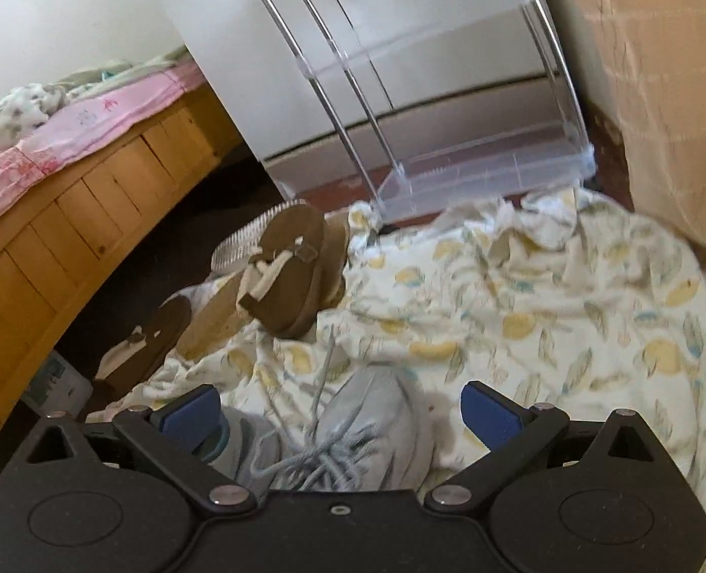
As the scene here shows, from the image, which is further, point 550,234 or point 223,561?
point 550,234

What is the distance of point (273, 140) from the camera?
0.798m

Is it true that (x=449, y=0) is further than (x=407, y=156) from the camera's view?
No

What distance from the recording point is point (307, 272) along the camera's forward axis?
0.497m

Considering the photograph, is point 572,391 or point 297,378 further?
point 297,378

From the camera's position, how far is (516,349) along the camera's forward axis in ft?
1.058

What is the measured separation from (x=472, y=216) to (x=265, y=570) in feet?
1.676

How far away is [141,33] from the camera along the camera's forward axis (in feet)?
3.074

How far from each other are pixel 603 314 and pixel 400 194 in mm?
403

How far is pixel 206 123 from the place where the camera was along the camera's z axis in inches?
35.54

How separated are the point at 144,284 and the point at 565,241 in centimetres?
103.3

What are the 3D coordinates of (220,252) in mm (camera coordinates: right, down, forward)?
(-272, -73, 745)

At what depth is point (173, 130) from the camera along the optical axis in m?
0.802

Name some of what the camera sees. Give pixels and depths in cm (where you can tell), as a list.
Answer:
- brown sandal (289, 263): 49.6 cm
- clear acrylic shoe rack (471, 151)
- sheet (547, 303): 33.5 cm
- grey sneaker (374, 414): 27.3 cm

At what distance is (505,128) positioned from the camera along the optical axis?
2.096 ft

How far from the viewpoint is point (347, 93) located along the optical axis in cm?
67.6

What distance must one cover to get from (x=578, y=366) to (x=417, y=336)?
0.164 meters

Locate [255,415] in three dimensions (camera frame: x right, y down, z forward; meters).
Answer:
(-0.105, 0.139, 0.382)
